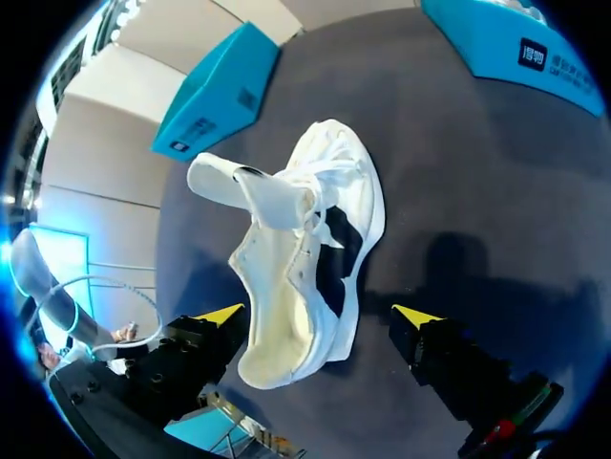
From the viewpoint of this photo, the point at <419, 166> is 0.198 m away.
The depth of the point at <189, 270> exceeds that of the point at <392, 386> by 0.247 m.
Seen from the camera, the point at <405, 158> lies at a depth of 0.207 m.
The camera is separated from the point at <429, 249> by 0.186 m.
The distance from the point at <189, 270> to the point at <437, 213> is 0.523 m.
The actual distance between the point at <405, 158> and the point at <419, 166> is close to 0.020 m.
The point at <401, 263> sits 0.199 m from the camera.
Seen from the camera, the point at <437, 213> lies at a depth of 0.185 m.
